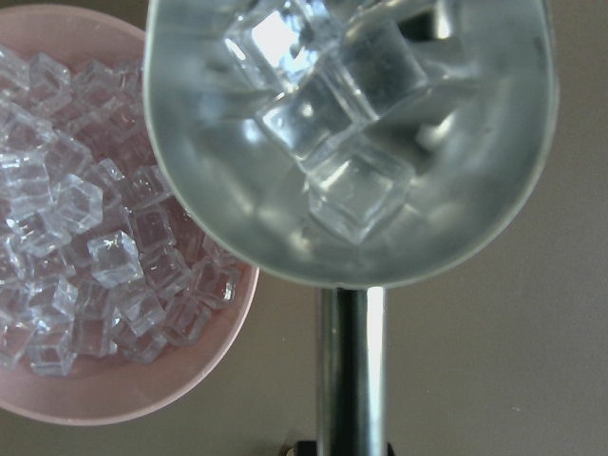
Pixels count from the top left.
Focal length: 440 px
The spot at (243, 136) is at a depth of 13 centimetres.
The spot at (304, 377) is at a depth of 31 centimetres.
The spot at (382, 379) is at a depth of 10 centimetres.
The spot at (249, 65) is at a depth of 12 centimetres.
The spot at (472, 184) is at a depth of 13 centimetres.
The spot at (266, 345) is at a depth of 31 centimetres.
